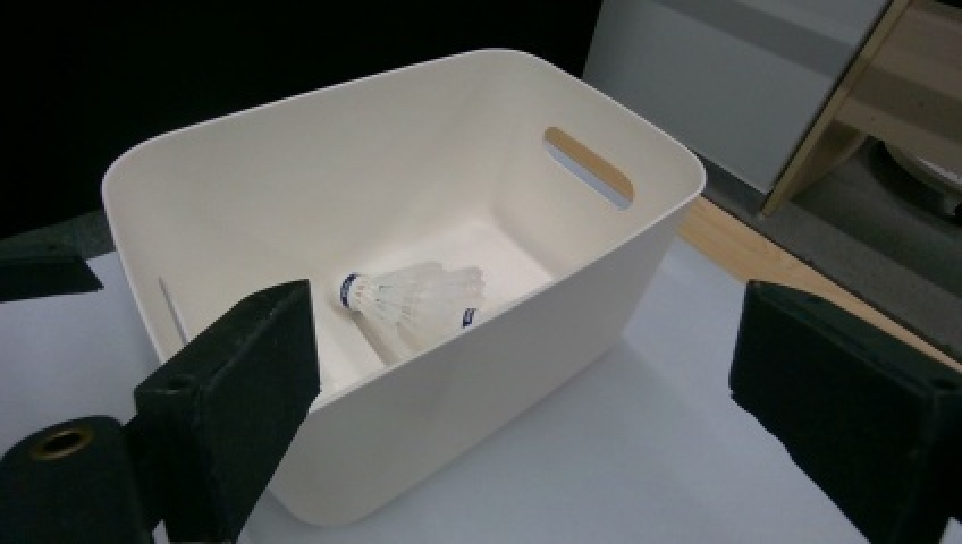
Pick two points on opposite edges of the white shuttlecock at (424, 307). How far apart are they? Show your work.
Actual size ≈ 7.9 cm
Opposite edges: (367, 318), (481, 298)
Size in pixels = √((481 - 367)² + (318 - 298)²) = 116 px
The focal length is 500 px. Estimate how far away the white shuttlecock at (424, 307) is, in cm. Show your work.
Depth = focal length × actual size / size in pixels = 500 × 7.9 / 116 = 34.1 cm
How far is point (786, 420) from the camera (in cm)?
8.2
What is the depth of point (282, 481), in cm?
18.7
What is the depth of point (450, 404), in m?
0.22
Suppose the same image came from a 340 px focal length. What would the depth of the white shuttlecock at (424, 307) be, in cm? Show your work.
Depth = focal length × actual size / size in pixels = 340 × 7.9 / 116 = 23.2 cm
